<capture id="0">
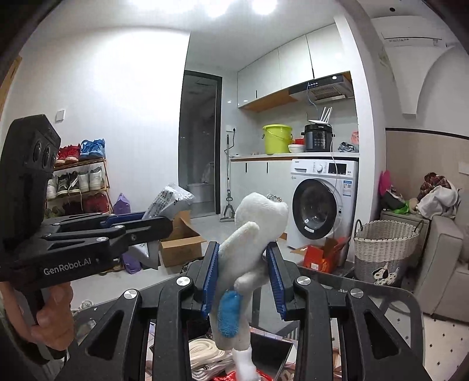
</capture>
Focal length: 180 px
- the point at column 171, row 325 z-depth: 0.05 m
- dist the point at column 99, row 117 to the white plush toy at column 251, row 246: 1.69 m
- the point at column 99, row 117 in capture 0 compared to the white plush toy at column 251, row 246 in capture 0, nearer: the white plush toy at column 251, row 246 in capture 0
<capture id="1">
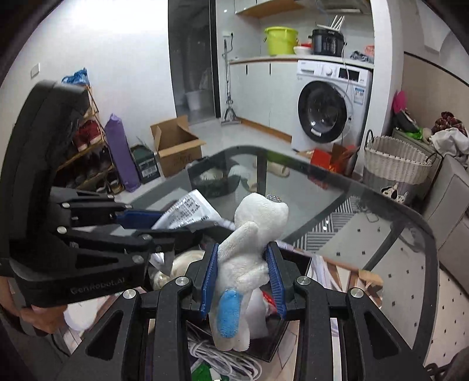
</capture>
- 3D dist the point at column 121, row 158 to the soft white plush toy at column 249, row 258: 1.27 m
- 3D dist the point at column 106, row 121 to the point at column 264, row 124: 1.57 m
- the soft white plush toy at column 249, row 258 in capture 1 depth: 0.11 m
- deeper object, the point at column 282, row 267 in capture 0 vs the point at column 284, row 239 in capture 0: the point at column 284, row 239 in capture 0
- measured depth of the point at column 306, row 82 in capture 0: 1.45 m
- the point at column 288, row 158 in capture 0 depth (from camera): 1.64 m
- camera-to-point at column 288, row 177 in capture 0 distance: 1.67 m
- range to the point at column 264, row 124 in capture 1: 1.85 m
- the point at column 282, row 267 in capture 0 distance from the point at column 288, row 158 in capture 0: 1.67 m
